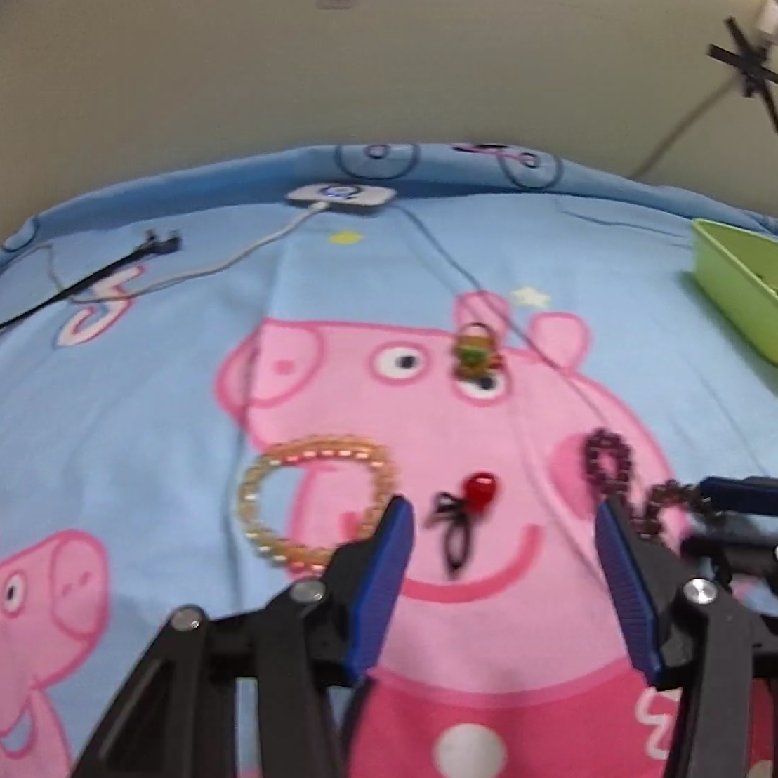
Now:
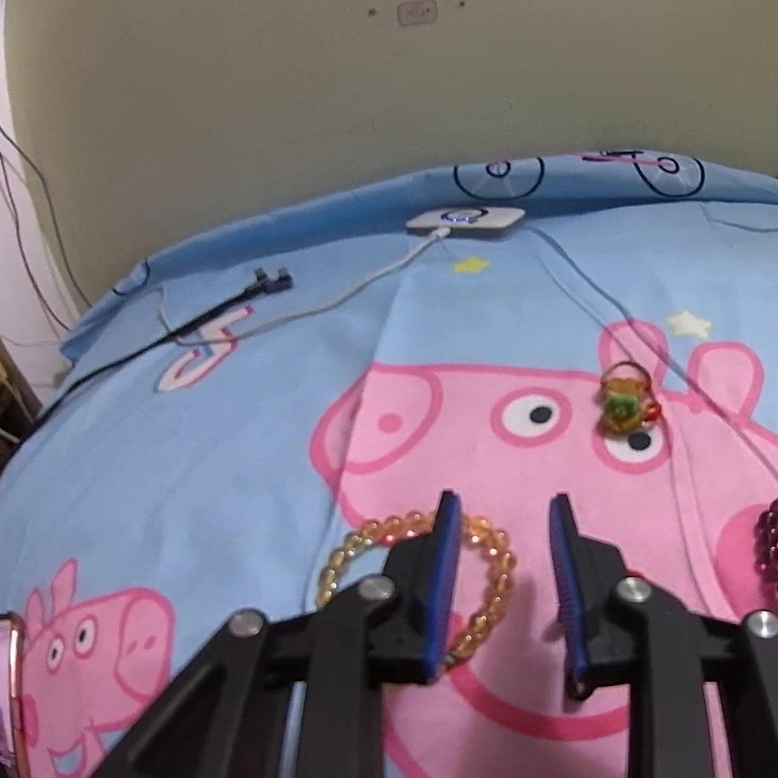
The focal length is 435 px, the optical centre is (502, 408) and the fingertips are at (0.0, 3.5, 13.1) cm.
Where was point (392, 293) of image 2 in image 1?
[276, 258]
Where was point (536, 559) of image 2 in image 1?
[412, 468]
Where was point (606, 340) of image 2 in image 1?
[459, 306]
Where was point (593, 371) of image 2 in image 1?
[449, 329]
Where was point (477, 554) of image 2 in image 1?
[365, 467]
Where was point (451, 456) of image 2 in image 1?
[338, 393]
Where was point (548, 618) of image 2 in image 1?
[426, 511]
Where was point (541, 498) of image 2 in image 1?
[412, 424]
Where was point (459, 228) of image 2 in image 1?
[336, 203]
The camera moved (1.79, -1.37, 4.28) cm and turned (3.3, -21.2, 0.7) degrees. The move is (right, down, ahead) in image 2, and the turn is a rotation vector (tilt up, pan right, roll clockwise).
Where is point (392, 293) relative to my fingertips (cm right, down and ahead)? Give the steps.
Same point in image 1: (276, 258)
Lens distortion: too large to triangulate
Depth ≈ 27.1 cm
Right of the camera ≈ -7.2 cm
Down from the camera ≈ -7.6 cm
Offset = (right, down, depth) - fingertips = (-7.2, -7.6, 27.1) - (0.0, 3.5, 13.1) = (-7.2, -11.1, 14.0) cm
Between the fingers? no
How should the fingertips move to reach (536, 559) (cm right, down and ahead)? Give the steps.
Same point in image 1: (412, 468)
Lens distortion: too large to triangulate
Depth ≈ 13.6 cm
Right of the camera ≈ 1.1 cm
Down from the camera ≈ 4.9 cm
Offset = (right, down, depth) - fingertips = (1.1, 4.9, 13.6) - (0.0, 3.5, 13.1) = (1.1, 1.4, 0.5) cm
Between the fingers? maybe
